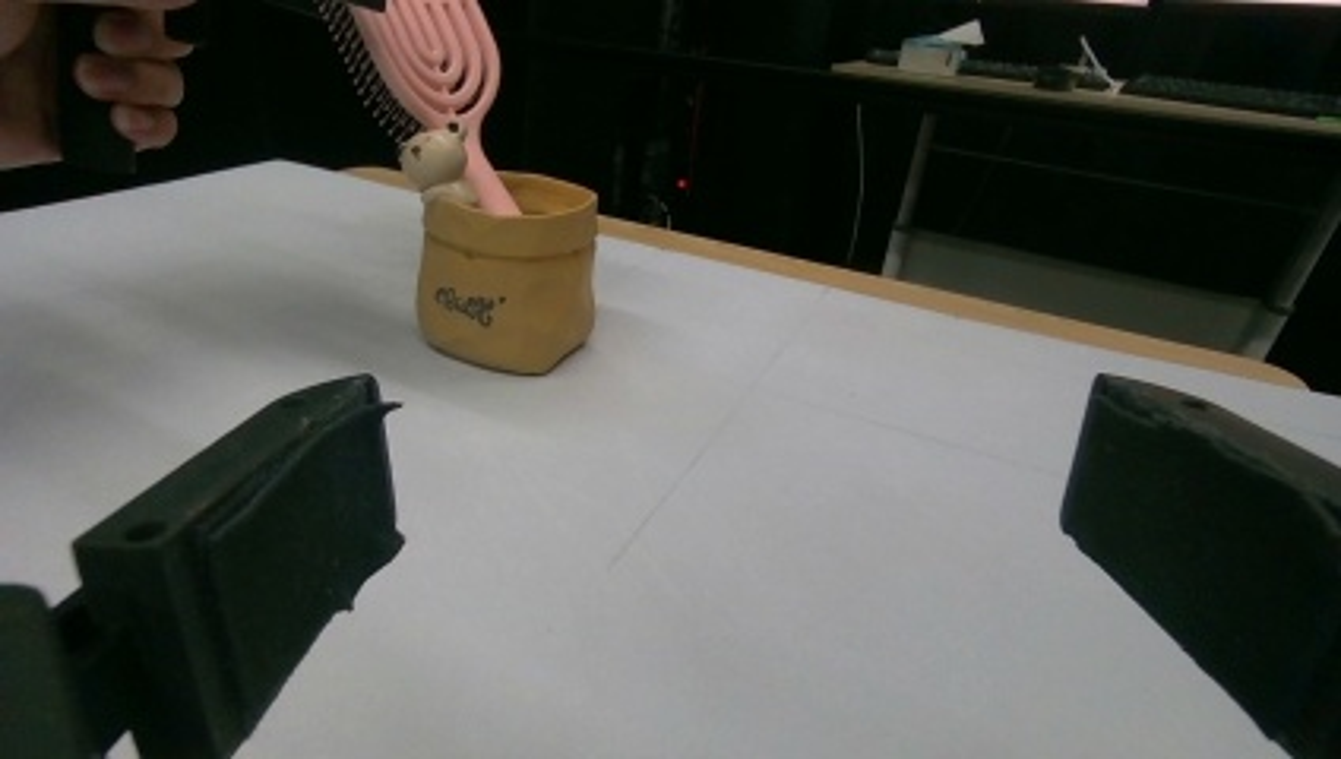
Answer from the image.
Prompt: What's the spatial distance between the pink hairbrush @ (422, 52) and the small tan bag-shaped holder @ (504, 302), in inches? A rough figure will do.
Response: That's roughly 5 inches.

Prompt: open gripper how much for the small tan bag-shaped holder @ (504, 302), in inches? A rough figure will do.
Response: It's about 3 inches across.

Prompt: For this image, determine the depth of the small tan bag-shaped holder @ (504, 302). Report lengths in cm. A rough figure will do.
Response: The camera is 30 centimetres from the small tan bag-shaped holder @ (504, 302).

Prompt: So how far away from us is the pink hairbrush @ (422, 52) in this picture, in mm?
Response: Around 304 millimetres.

